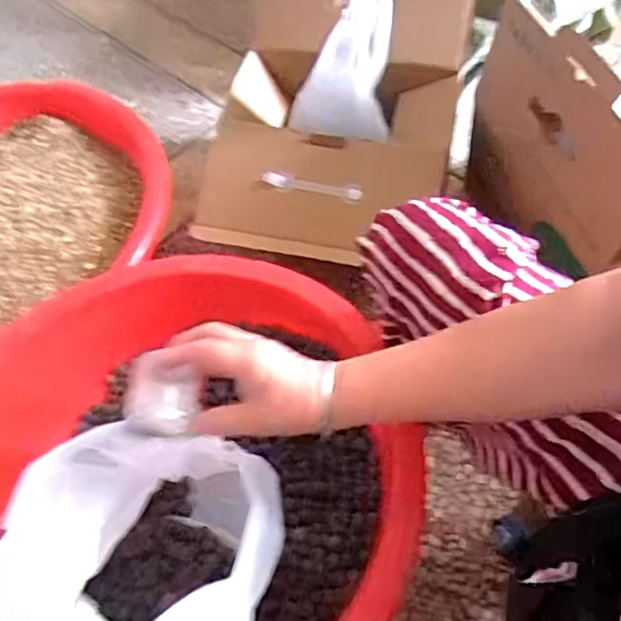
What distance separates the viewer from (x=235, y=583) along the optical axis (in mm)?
445

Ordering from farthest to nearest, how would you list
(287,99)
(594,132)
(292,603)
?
(287,99), (594,132), (292,603)

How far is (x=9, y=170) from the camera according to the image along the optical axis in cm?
99.6

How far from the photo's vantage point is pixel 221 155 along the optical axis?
986 millimetres

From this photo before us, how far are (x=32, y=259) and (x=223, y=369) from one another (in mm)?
567

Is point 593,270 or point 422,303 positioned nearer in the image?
point 422,303

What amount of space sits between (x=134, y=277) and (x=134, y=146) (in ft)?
1.26

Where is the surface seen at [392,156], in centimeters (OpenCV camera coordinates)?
(13.1, -24.4, 92.8)

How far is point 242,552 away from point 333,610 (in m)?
0.18

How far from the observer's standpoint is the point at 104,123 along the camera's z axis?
1.06 m

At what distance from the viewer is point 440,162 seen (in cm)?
93.9

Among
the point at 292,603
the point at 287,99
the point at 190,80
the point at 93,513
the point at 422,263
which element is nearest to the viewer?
the point at 422,263

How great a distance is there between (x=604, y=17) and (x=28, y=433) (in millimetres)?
1318

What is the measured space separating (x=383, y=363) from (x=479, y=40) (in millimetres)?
997

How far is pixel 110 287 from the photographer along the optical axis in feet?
2.55

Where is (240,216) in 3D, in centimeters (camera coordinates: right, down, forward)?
(-10.9, -14.9, 95.0)

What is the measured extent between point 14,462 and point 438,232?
546 millimetres

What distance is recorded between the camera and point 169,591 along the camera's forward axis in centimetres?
59.3

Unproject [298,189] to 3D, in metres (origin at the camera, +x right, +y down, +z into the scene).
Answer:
(-0.019, -0.192, 0.941)

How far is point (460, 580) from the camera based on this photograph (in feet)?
2.66

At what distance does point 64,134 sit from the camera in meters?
1.07

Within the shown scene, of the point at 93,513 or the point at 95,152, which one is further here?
the point at 95,152

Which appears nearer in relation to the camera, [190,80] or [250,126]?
[250,126]
